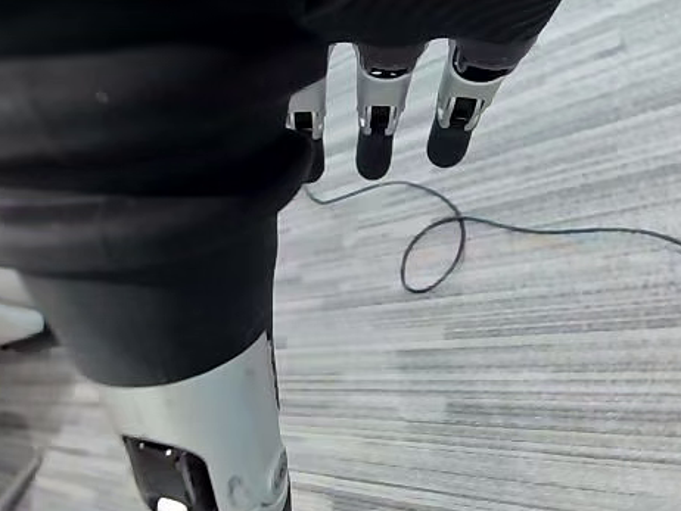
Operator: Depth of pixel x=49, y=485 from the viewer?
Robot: 1121 millimetres
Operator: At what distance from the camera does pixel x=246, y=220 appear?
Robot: 60 millimetres
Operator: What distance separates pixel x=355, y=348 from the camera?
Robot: 762 millimetres
